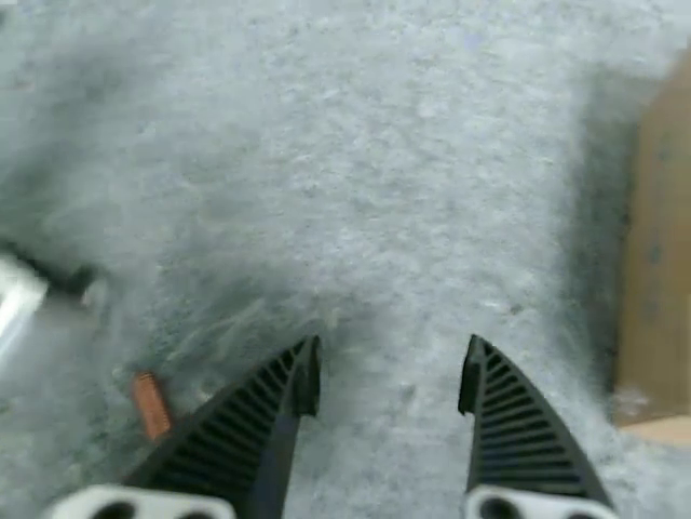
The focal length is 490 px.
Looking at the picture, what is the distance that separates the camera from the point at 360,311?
0.641ft

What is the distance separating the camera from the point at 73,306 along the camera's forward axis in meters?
0.201

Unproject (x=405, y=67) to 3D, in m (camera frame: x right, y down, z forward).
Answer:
(0.025, -0.101, 0.257)

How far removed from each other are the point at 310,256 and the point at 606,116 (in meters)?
0.159

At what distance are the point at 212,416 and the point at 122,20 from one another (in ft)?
0.907

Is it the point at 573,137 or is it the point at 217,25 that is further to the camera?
the point at 217,25

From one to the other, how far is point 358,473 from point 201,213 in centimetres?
12.9

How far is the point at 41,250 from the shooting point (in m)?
0.214

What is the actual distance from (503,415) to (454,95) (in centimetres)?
18.9

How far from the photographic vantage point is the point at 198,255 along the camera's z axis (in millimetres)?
210

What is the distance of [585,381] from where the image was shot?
0.180 m

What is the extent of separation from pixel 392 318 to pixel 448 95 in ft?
0.404

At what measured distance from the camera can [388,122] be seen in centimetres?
24.0

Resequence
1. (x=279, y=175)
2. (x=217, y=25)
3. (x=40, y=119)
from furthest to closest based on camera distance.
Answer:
1. (x=217, y=25)
2. (x=40, y=119)
3. (x=279, y=175)

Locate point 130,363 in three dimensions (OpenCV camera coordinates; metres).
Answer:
(-0.089, 0.040, 0.189)

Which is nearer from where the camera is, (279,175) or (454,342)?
(454,342)

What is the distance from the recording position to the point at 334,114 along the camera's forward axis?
0.244 m

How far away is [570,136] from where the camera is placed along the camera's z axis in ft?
0.763

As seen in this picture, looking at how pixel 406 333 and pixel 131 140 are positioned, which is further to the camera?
pixel 131 140

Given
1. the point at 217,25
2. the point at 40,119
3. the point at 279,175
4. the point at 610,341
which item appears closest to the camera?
the point at 610,341

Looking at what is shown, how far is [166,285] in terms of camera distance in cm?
20.4

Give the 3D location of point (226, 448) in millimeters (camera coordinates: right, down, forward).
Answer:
(-24, 33, 87)

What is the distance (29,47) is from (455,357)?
289 millimetres
